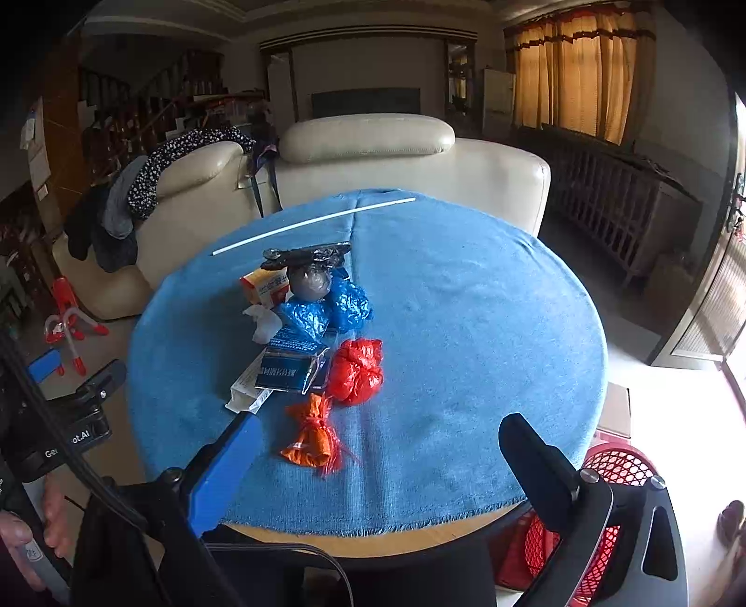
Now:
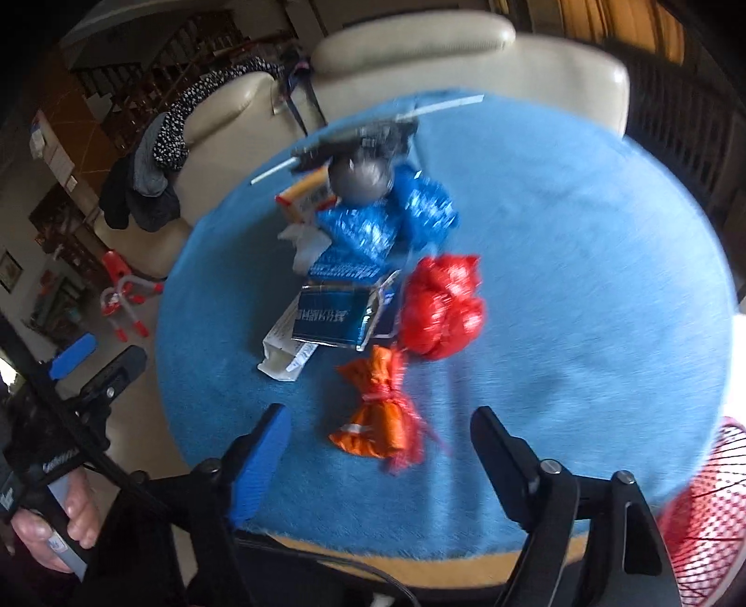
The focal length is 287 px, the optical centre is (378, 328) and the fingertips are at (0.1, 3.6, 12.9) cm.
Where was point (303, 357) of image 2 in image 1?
[262, 399]
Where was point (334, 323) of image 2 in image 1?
[287, 377]
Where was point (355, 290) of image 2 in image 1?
[302, 358]
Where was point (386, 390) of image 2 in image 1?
[318, 421]
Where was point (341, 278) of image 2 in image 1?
[292, 349]
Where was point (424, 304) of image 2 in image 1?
[343, 369]
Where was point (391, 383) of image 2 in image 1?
[322, 417]
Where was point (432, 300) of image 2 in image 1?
[349, 367]
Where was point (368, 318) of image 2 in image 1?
[309, 375]
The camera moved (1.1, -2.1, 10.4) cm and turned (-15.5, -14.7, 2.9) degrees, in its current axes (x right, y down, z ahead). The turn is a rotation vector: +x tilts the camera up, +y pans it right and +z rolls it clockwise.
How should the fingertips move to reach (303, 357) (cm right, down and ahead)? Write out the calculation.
Same point in image 1: (262, 399)
Lens distortion: too large to triangulate
Depth by eye ≈ 21.4 cm
Right of the camera = (x - centre x) · depth / focal length = (303 - 378) · 21.4 / 287 = -5.6 cm
Down from the camera = (y - centre y) · depth / focal length = (357 - 328) · 21.4 / 287 = 2.2 cm
Offset = (right, down, depth) - fingertips = (-5.6, 2.2, 21.4) - (0.1, 3.6, 12.9) = (-5.7, -1.4, 8.5) cm
If I closed now, would that point be between the fingertips? no
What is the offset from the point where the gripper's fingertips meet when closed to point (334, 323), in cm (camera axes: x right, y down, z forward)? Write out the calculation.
Same point in image 1: (287, 377)
Lens distortion: too large to triangulate
Depth by eye ≈ 17.3 cm
Right of the camera = (x - centre x) · depth / focal length = (334 - 378) · 17.3 / 287 = -2.7 cm
Down from the camera = (y - centre y) · depth / focal length = (323 - 328) · 17.3 / 287 = -0.3 cm
Offset = (right, down, depth) - fingertips = (-2.7, -0.3, 17.3) - (0.1, 3.6, 12.9) = (-2.8, -3.9, 4.4) cm
If I closed now, would that point be between the fingertips? no
